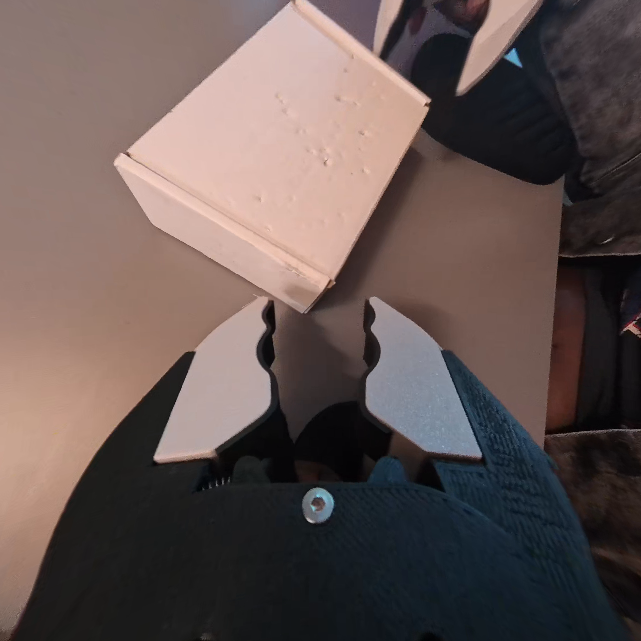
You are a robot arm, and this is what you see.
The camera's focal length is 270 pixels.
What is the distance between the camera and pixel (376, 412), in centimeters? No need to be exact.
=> 7 cm.
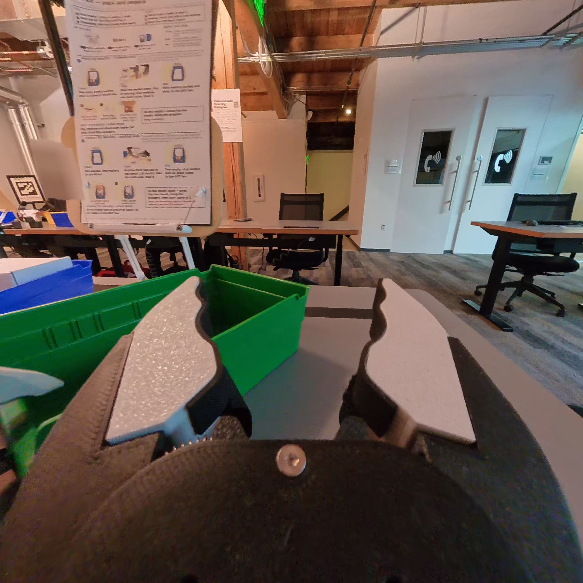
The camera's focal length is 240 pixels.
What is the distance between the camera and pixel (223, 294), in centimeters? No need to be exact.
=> 45 cm.
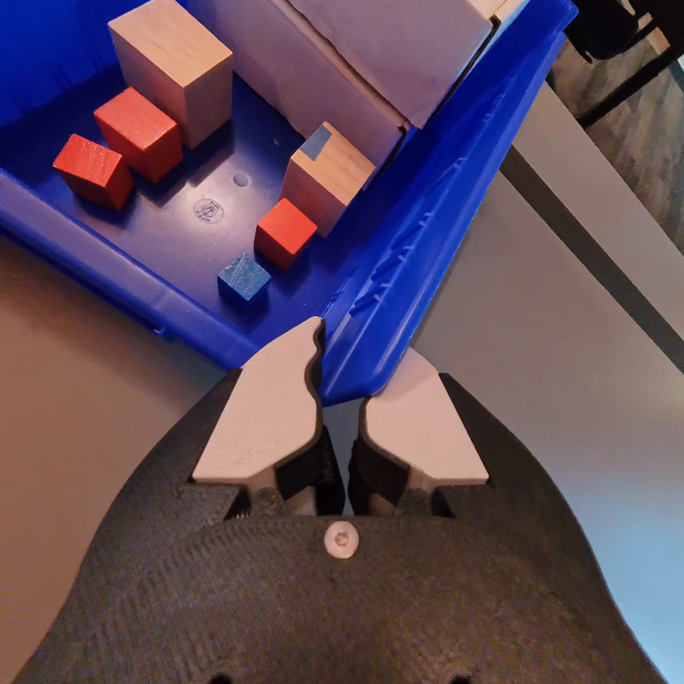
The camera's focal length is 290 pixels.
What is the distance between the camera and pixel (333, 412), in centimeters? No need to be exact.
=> 18 cm.
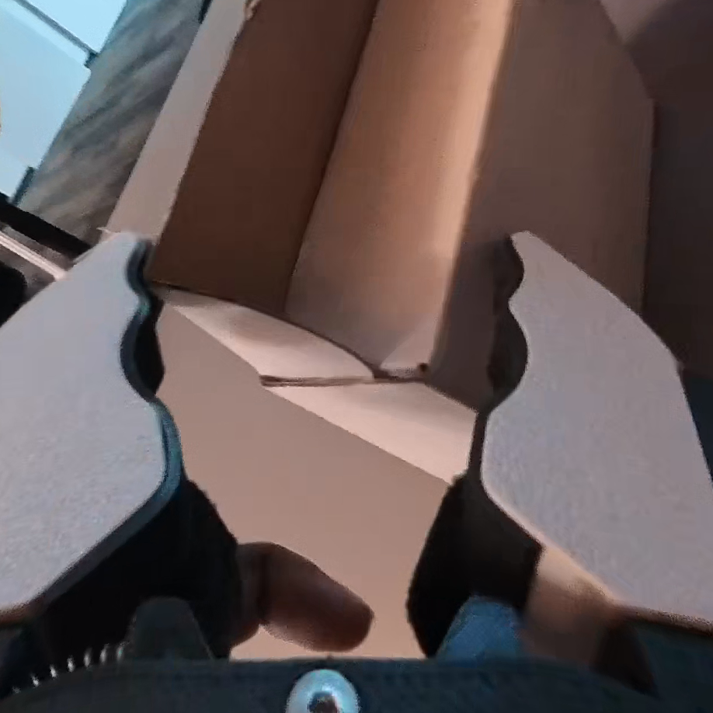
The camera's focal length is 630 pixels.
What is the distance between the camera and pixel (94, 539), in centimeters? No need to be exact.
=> 7 cm.
